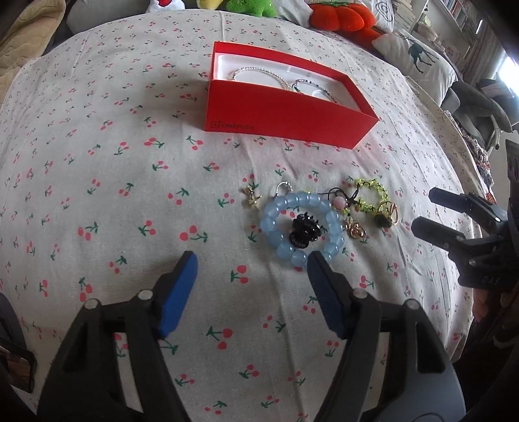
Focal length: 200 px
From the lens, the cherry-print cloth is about 5.0 inches away.
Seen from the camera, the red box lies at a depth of 6.0 inches.
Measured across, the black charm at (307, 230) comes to 0.9 inches.
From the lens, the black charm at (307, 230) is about 5.6 inches away.
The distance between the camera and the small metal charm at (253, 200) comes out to 5.9 inches.
